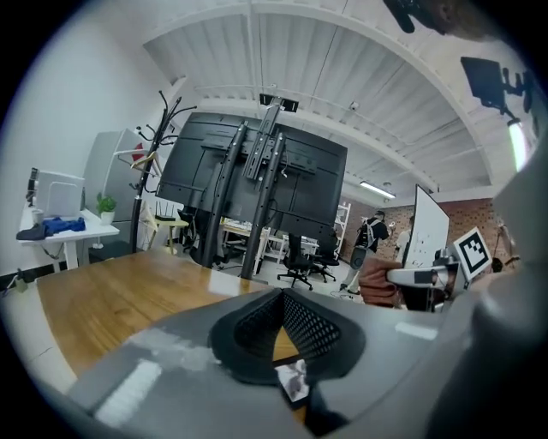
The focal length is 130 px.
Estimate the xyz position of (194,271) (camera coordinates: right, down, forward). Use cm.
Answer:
(-35.9, 21.3, 49.7)

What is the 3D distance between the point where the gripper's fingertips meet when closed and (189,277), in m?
0.507

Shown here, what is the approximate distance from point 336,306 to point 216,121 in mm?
1075

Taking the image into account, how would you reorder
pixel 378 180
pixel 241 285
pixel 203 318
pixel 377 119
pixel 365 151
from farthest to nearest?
pixel 378 180 > pixel 365 151 > pixel 377 119 > pixel 241 285 > pixel 203 318

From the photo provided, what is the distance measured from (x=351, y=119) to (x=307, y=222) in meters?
2.076

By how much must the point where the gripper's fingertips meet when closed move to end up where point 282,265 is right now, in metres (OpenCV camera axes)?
(0.132, 0.934, 2.815)

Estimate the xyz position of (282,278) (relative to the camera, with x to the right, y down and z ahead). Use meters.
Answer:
(0.125, 1.005, 2.244)

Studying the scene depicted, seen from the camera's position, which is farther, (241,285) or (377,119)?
(377,119)

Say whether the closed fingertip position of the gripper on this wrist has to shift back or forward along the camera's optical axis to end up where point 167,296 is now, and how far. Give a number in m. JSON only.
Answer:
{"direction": "forward", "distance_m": 0.183}

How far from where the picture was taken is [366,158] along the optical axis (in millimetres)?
2268

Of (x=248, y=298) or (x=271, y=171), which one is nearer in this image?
(x=248, y=298)

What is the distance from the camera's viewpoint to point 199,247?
1318 mm

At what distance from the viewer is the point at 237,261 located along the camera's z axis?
8.215 feet

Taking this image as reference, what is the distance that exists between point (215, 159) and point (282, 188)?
0.441m

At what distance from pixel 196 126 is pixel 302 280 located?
243.8 cm

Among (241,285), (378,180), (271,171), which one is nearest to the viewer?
(241,285)

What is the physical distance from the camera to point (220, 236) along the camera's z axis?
4.616 feet

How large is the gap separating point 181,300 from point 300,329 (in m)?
0.410

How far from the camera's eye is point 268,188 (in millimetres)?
581

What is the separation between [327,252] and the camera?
2.790 metres

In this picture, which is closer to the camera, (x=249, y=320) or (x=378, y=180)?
(x=249, y=320)

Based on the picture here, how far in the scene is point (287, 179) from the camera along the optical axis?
0.716m

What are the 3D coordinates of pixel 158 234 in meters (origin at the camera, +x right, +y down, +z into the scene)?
(-2.096, 0.204, 1.840)

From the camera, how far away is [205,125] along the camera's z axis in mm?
693

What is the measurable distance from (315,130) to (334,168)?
1.909 meters

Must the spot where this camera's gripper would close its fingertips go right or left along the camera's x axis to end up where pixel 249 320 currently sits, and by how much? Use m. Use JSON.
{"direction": "left", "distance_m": 0.024}

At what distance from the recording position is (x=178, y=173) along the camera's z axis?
0.677 meters
